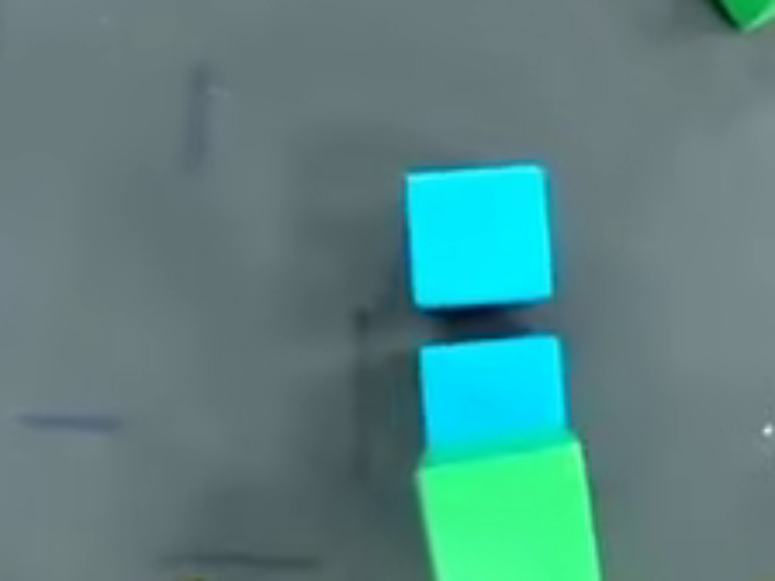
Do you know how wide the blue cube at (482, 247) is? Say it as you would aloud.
Three centimetres

